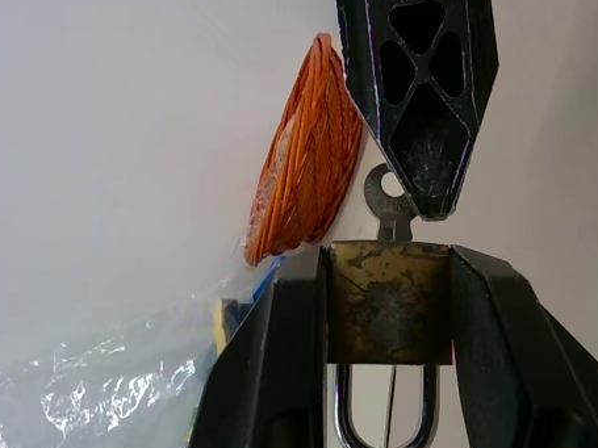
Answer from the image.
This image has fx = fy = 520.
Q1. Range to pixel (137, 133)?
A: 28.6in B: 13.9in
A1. A

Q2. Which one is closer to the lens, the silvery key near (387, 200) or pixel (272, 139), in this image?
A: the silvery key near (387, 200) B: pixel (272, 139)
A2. A

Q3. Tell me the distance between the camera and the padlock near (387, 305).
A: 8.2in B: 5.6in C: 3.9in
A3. C

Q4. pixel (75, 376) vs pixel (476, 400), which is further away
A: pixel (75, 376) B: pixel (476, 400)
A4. A

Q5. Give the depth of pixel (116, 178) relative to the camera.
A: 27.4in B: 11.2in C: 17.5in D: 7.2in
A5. A

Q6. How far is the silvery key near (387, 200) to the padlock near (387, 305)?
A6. 0.9in

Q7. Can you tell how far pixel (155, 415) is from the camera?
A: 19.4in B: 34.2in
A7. A

